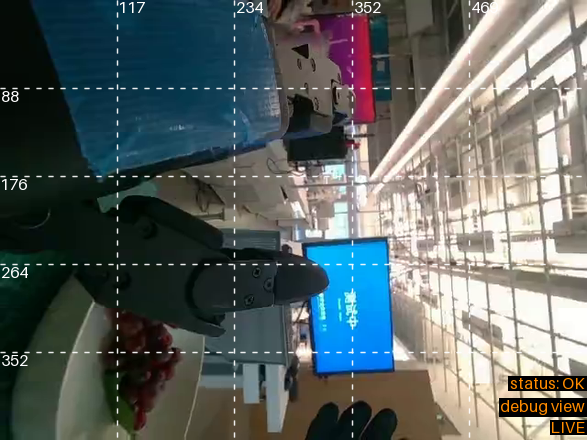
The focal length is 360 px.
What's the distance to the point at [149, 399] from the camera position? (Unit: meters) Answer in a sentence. Its depth is about 0.34 m.
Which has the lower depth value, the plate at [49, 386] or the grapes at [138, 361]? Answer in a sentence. The plate is closer to the camera.
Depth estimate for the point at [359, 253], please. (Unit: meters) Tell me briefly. Roughly 1.51 m.
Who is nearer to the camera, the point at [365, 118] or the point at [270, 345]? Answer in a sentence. The point at [270, 345] is nearer the lens.
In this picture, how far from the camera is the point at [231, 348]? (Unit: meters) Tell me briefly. 1.22 m, roughly.
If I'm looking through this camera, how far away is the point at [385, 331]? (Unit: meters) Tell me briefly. 1.50 m from the camera.
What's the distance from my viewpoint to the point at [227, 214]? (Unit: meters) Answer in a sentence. That's 1.31 m.
